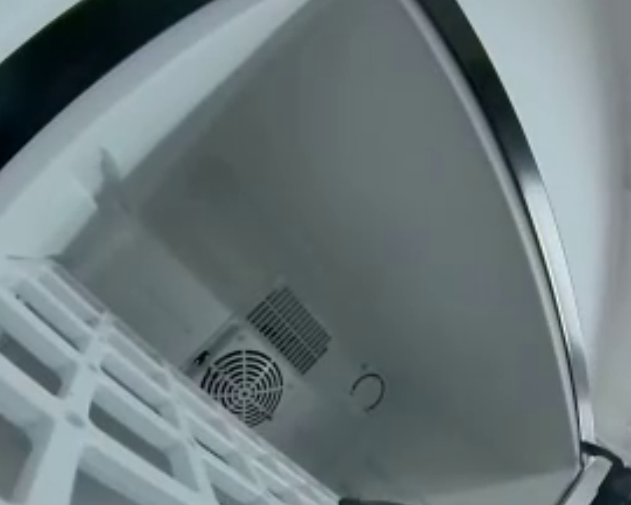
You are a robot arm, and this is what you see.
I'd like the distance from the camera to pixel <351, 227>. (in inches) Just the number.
8.9
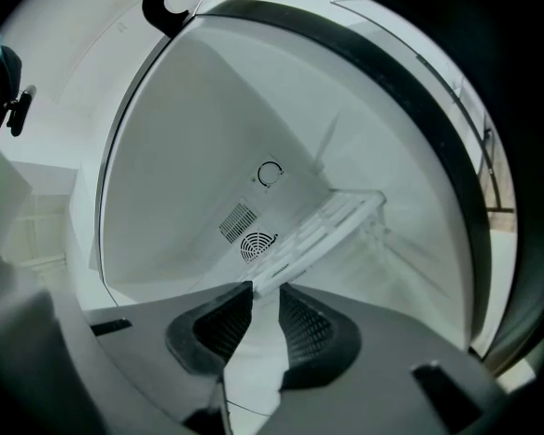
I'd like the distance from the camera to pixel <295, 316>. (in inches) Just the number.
3.3
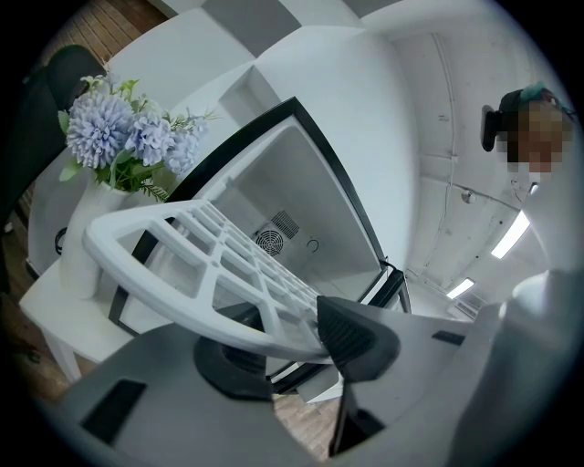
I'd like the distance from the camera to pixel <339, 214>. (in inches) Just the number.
9.5
